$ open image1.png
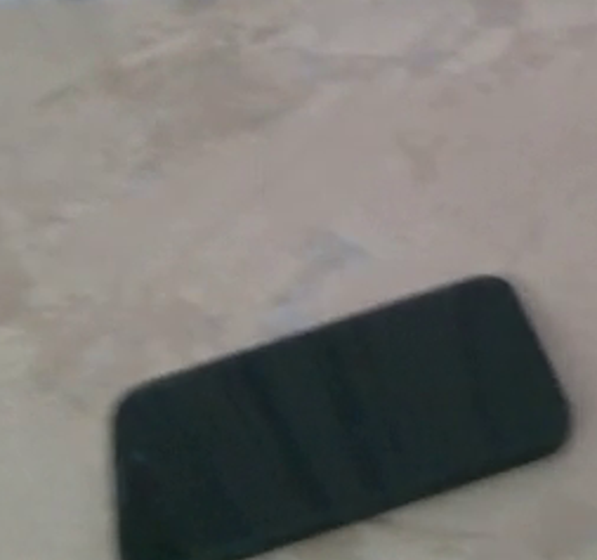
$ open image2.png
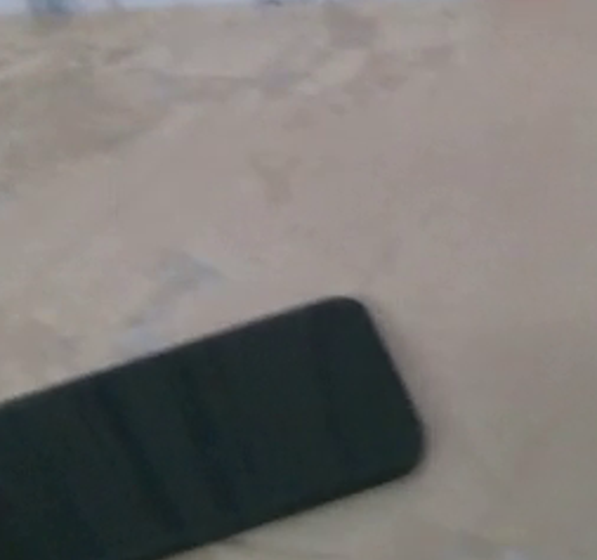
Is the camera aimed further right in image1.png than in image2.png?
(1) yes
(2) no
2
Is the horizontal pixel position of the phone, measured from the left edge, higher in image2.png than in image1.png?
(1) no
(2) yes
1
